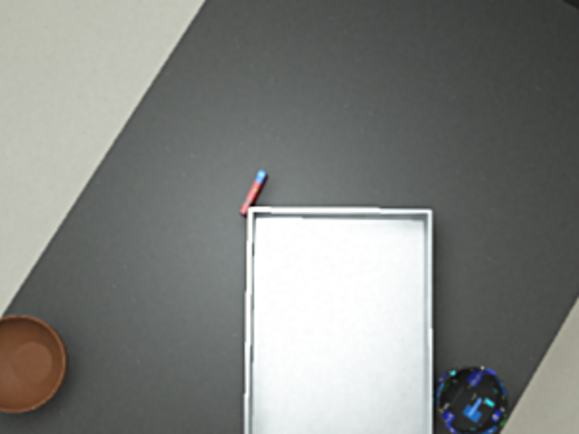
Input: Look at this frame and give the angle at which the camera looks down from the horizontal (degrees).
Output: 79 degrees.
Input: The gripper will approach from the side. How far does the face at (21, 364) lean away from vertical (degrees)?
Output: 89 degrees.
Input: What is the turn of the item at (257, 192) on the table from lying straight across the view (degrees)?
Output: 64 degrees.
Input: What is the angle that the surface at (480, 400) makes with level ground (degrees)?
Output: 0 degrees.
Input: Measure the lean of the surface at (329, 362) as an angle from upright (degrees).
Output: 90 degrees.
